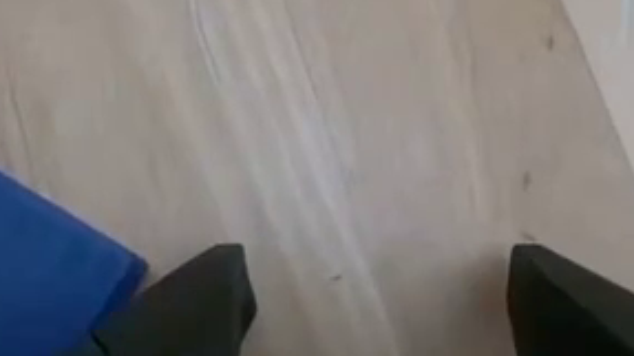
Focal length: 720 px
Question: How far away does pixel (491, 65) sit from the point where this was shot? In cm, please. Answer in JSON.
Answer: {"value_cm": 12.3}

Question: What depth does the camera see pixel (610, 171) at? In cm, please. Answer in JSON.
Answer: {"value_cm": 12.2}

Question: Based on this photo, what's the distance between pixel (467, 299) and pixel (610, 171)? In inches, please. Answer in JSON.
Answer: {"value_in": 1.3}

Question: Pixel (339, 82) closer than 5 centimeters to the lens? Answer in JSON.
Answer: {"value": false}

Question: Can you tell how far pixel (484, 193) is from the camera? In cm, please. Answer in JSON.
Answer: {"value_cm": 11.8}

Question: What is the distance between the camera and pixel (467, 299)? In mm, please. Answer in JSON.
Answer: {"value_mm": 115}

